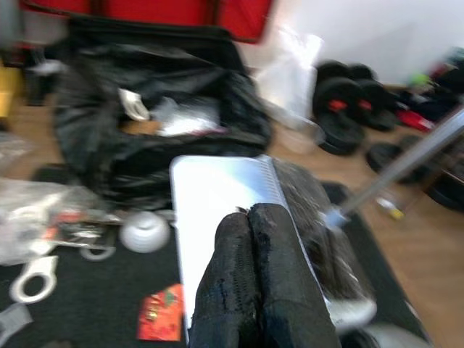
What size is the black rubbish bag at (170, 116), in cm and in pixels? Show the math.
Real span ≈ 48.0 cm
Edge pixels: (56, 108), (270, 124)
Apparent span = √((270 - 56)² + (124 - 108)²) = 215 px
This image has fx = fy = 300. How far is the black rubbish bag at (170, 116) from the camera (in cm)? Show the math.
Depth = focal length × real span / apparent span = 300 × 48.0 / 215 = 67.0 cm
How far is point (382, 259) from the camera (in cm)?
82.4
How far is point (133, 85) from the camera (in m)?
0.804
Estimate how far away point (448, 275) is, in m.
0.849
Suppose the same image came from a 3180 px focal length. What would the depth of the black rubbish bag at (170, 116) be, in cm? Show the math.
Depth = focal length × real span / apparent span = 3180 × 48.0 / 215 = 710.0 cm
